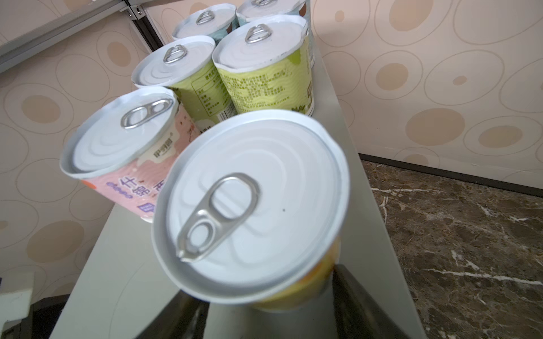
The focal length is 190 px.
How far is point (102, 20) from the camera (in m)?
0.49
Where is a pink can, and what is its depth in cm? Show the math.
Position in the image: (123, 149)
Opposite edges: (101, 194), (163, 87)
Size in pixels = sqrt((163 - 101)^2 + (194 - 87)^2) = 124 px
Actual size ≈ 7.6 cm
Depth = focal length * actual size / size in pixels = 190 * 7.6 / 124 = 11.6 cm
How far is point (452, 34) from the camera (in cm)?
31.1
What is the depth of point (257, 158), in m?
0.08
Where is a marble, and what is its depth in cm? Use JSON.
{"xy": [464, 230], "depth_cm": 39.6}
